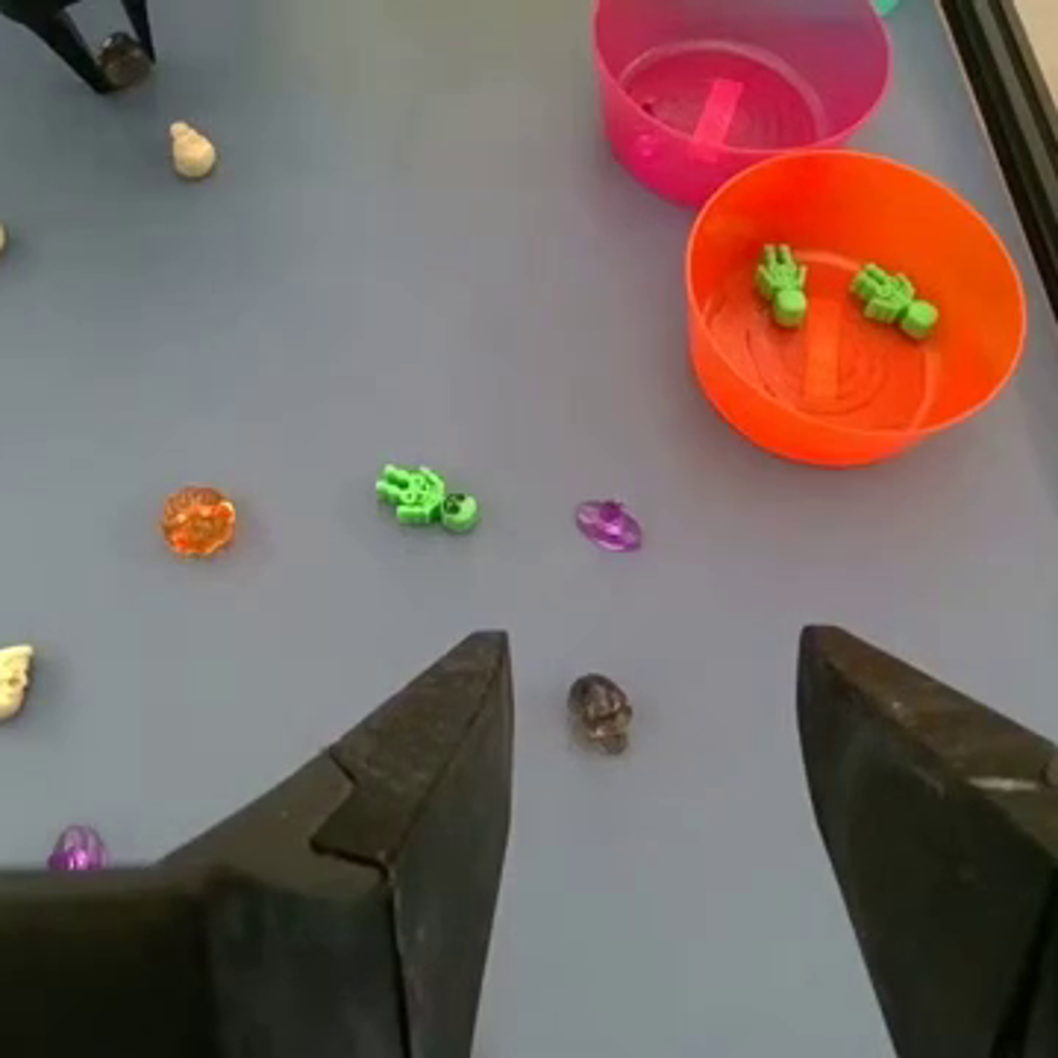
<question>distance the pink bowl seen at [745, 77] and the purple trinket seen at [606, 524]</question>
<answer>0.223m</answer>
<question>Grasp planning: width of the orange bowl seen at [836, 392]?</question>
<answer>0.115m</answer>
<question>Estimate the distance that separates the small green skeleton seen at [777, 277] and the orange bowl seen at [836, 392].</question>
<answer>0.049m</answer>
